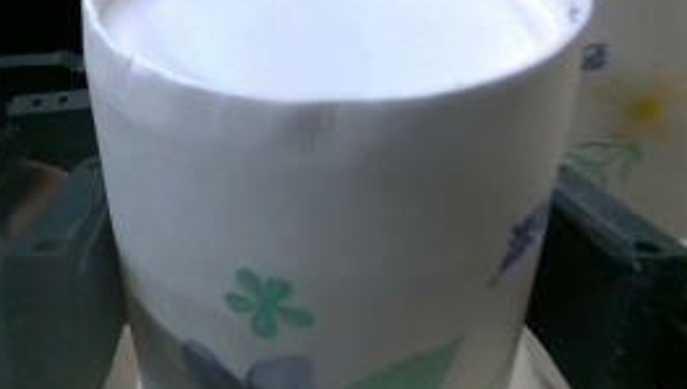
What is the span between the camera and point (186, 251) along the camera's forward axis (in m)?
0.06

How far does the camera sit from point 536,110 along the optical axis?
5.9 centimetres

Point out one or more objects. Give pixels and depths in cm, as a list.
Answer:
- single upside-down cup (327, 163): 5.3 cm

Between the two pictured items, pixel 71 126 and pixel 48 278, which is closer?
pixel 48 278

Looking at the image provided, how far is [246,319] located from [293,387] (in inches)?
0.43

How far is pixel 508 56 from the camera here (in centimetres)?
6.4

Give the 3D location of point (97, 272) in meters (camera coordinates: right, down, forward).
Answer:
(-0.032, 0.010, 0.072)

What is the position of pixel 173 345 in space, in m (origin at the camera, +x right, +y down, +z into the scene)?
(-0.022, 0.019, 0.071)

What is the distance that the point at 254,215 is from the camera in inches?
2.22

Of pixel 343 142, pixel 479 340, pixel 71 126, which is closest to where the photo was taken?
pixel 343 142

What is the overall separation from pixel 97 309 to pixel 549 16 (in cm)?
6.7

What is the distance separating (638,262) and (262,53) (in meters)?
0.05

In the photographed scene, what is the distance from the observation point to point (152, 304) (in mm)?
69

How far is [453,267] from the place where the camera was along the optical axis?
0.06 m

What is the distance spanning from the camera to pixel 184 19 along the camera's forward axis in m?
0.07

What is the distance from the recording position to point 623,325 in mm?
76

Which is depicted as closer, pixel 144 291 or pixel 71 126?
pixel 144 291
